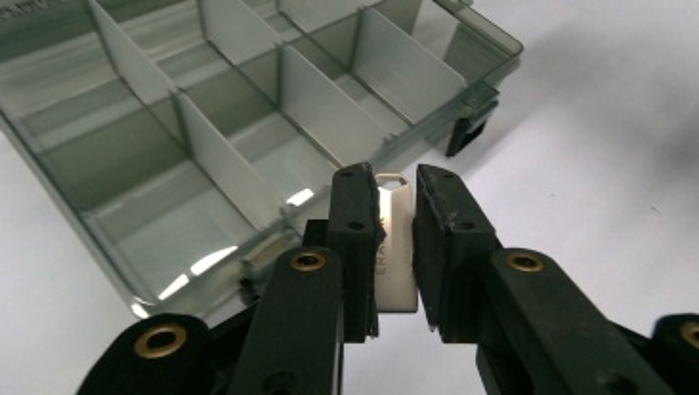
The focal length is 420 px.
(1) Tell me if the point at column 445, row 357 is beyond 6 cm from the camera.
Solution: yes
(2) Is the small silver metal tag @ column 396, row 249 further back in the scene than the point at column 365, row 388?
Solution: no
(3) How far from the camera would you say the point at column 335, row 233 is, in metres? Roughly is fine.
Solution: about 0.08 m
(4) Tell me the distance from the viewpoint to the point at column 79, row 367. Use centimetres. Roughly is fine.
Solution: about 14 cm
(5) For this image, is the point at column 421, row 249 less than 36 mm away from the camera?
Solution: no
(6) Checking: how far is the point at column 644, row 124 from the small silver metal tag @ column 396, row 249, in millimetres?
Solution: about 238 mm
